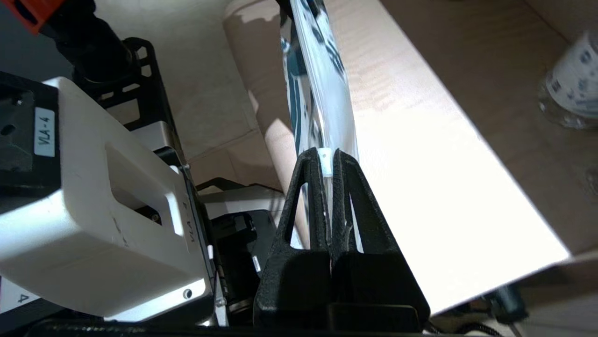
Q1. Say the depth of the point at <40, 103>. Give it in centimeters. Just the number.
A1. 21.3

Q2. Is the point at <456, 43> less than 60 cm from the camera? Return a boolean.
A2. true

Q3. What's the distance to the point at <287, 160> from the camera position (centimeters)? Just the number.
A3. 33.4

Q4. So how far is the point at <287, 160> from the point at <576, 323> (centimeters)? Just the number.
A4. 67.1

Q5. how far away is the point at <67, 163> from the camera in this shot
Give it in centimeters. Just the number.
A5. 20.7

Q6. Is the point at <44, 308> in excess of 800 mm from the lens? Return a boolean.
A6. false

